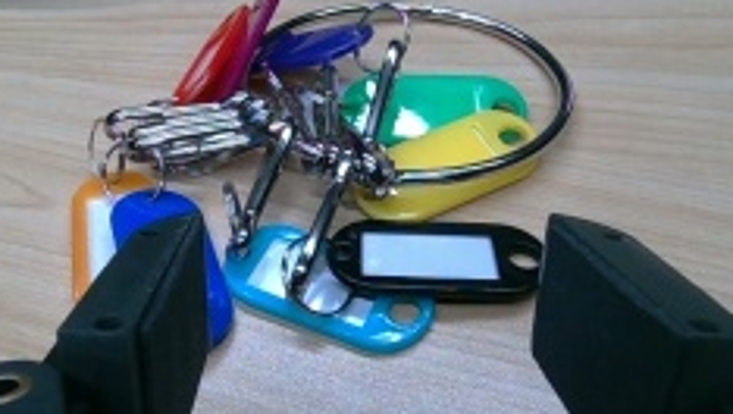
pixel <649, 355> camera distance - 7.5 cm
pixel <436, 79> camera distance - 18.4 cm
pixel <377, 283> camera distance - 14.0 cm
